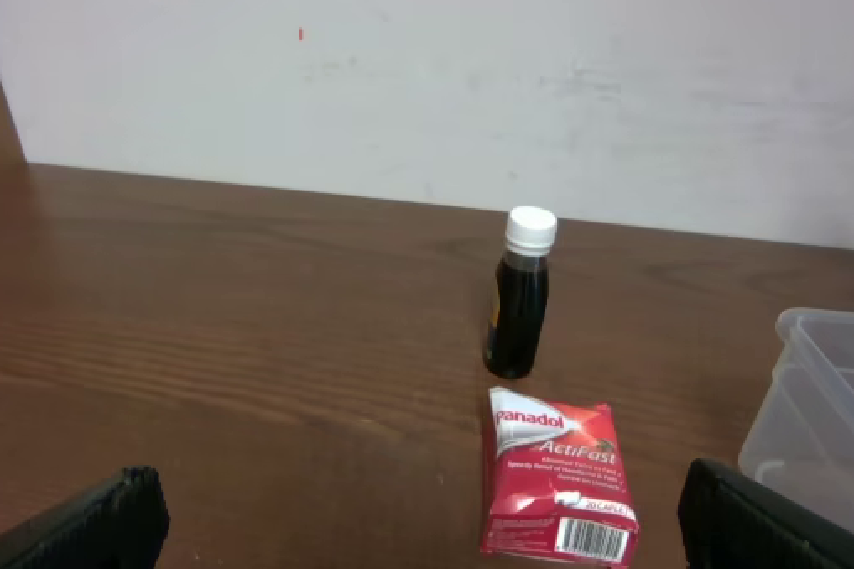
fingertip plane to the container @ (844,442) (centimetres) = 10.2
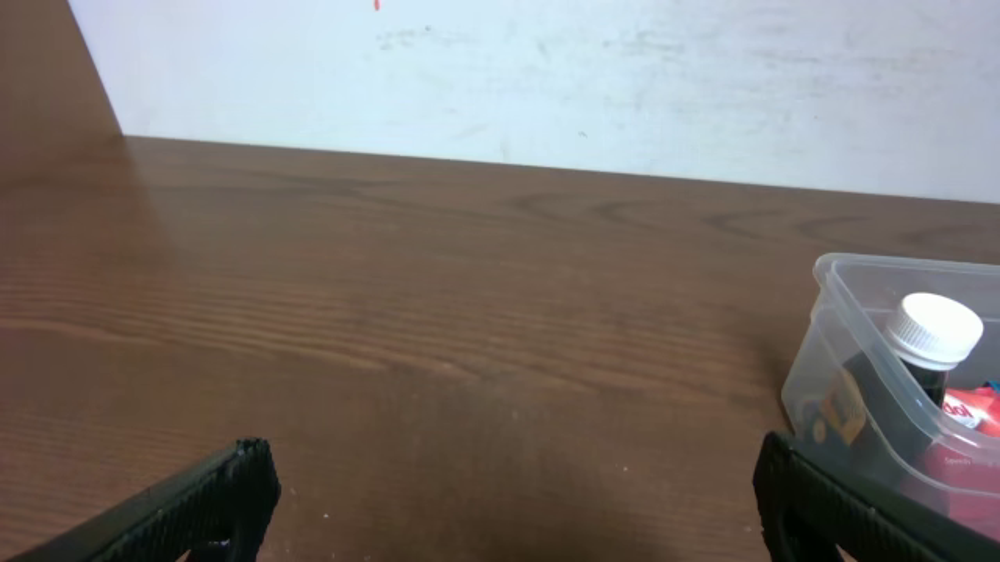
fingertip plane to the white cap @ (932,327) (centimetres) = 10.2
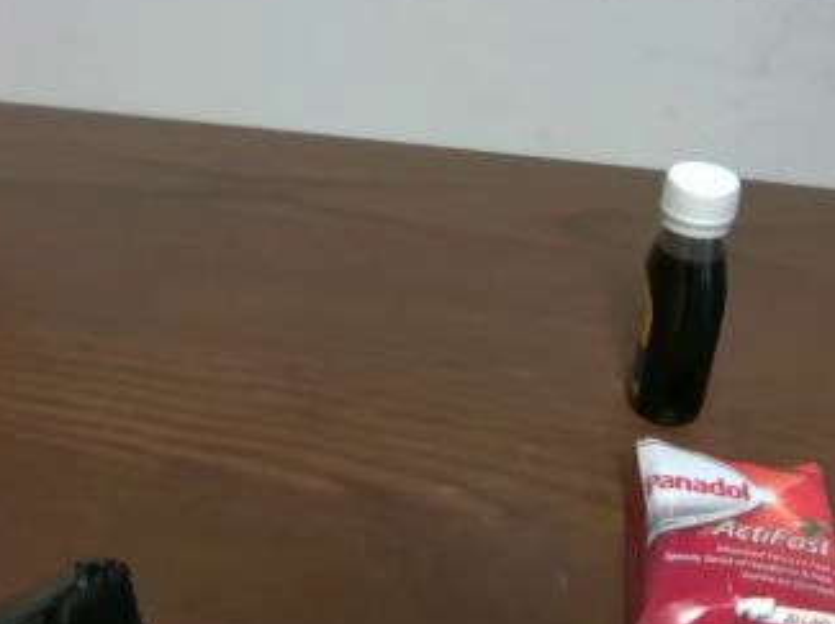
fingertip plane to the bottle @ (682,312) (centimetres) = 23.2
